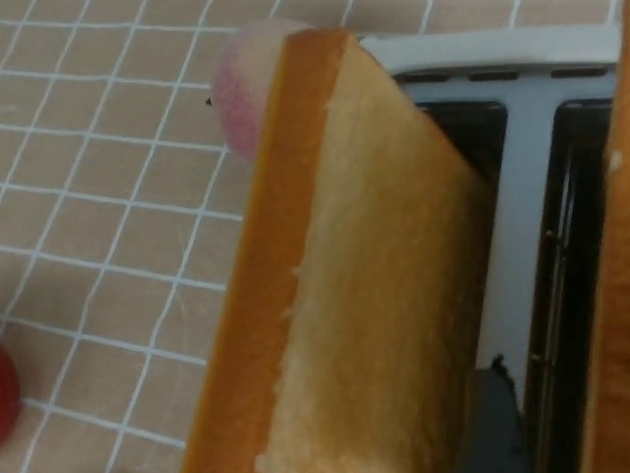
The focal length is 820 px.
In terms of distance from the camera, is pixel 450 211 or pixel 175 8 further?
pixel 175 8

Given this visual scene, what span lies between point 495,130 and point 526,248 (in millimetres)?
38

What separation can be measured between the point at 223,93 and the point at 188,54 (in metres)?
0.152

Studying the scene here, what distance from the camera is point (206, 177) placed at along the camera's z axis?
461 millimetres

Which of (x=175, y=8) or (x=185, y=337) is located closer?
(x=185, y=337)

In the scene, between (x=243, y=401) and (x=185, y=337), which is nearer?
(x=243, y=401)

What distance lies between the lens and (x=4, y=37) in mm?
592

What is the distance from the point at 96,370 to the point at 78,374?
0.44 inches

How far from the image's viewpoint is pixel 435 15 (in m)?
0.445

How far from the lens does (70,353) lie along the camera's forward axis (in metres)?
0.455

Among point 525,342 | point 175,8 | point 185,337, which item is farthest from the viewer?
point 175,8

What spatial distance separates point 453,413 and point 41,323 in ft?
1.099

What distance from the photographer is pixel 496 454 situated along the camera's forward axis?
0.301ft

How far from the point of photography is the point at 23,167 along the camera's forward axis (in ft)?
1.735

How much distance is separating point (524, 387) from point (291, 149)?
0.259 ft

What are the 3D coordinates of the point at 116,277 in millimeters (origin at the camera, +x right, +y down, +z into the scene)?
(-109, 23, 462)

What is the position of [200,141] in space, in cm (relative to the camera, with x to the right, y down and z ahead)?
(-6.5, -5.4, 47.4)

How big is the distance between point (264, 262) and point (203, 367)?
28.0cm

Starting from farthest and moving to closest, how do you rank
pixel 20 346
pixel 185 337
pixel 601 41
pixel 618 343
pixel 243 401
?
pixel 20 346, pixel 185 337, pixel 601 41, pixel 243 401, pixel 618 343

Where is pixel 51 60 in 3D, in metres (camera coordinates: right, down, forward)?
(-0.175, -0.117, 0.560)

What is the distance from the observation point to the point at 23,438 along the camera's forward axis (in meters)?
0.445

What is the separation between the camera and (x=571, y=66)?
211 millimetres

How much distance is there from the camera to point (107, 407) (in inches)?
16.98
